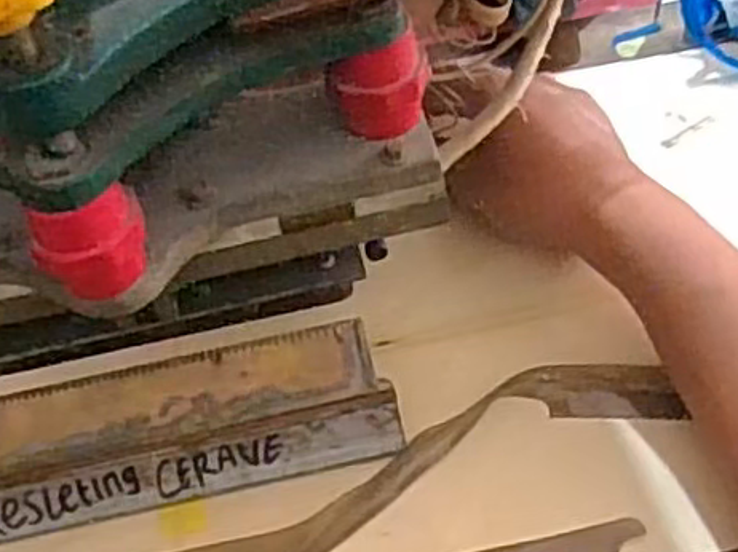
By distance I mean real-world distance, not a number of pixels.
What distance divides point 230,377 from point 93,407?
0.195 ft

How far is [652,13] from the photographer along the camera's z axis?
2.033 ft

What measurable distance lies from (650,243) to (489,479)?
120 mm

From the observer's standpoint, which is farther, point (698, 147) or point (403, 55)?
point (698, 147)

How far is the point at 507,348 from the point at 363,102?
0.492 feet

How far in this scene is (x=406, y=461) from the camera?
0.432 meters

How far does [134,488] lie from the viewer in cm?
44.0

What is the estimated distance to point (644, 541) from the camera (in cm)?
40.1

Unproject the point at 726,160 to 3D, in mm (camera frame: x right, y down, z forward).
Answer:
(192, -62, 541)

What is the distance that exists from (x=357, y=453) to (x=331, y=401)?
26mm

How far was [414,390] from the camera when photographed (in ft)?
1.526

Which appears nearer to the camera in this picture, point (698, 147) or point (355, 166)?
point (355, 166)

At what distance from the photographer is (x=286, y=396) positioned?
17.08 inches

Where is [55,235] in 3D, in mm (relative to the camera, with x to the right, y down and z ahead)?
(-103, -13, 334)

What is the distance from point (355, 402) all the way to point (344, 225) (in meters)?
0.080

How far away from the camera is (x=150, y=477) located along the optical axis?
0.439m

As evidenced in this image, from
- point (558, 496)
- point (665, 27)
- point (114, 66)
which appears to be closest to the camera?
point (114, 66)

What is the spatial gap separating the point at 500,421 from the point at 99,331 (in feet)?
0.583

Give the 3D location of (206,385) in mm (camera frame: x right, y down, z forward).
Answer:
(-69, 46, 431)

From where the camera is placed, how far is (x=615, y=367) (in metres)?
0.450

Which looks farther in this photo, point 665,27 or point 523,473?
point 665,27

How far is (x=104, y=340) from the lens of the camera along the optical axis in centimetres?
44.6

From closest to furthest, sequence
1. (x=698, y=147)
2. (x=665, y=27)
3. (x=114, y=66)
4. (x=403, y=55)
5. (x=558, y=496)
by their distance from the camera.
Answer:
(x=114, y=66) → (x=403, y=55) → (x=558, y=496) → (x=698, y=147) → (x=665, y=27)
